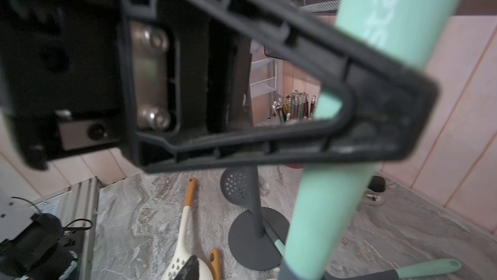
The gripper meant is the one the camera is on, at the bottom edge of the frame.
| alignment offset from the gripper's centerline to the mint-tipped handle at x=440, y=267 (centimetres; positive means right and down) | (+33.3, +22.9) |
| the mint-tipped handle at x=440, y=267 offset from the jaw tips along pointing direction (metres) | 0.164 |
